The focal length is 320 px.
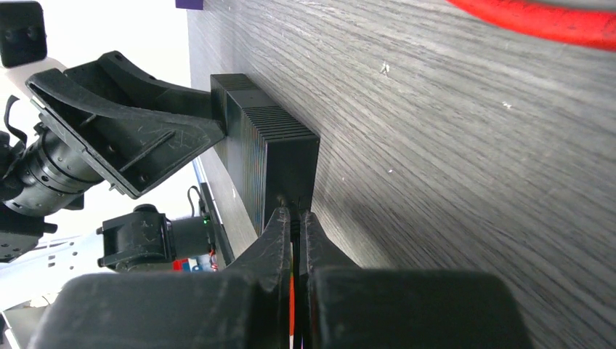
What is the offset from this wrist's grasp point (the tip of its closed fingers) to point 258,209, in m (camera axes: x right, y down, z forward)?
(-0.023, -0.001, 0.026)

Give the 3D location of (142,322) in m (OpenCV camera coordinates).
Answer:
(-0.016, 0.014, 0.031)

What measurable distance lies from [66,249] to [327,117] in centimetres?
44.5

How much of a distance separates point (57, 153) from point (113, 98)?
2.38 inches

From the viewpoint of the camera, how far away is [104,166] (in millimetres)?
225

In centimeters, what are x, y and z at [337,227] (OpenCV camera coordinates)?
(1.6, 2.4, 15.3)

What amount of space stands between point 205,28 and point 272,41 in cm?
24.0

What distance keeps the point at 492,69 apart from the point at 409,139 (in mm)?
33

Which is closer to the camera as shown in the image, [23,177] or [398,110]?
[398,110]

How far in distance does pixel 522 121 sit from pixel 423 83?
0.103 ft

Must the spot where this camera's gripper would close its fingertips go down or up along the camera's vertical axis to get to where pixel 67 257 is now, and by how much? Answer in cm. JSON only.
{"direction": "down", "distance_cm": 8.6}

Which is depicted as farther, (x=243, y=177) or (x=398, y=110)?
(x=243, y=177)

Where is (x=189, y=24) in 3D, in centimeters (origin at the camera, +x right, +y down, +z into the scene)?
(-18.4, -24.8, 50.2)

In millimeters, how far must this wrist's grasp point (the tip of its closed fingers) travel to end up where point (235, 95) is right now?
101

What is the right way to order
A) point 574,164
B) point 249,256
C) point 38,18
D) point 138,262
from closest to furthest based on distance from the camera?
point 574,164 < point 249,256 < point 38,18 < point 138,262

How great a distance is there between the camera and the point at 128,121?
0.220 meters

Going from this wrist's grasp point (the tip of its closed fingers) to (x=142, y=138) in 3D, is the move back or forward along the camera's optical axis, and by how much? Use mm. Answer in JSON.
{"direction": "forward", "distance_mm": 77}

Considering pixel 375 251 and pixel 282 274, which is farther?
pixel 375 251

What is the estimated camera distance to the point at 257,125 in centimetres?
16.5

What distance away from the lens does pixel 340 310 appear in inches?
1.26

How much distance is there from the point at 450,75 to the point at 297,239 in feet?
0.226

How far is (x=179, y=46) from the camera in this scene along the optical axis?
60.1cm

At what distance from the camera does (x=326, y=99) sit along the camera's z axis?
14.6cm

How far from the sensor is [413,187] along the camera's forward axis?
0.103 metres

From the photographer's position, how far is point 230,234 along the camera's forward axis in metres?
0.419

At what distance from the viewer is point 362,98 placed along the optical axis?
12.1 centimetres

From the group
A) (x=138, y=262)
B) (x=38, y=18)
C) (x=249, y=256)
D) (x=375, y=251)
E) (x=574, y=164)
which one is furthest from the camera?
(x=138, y=262)
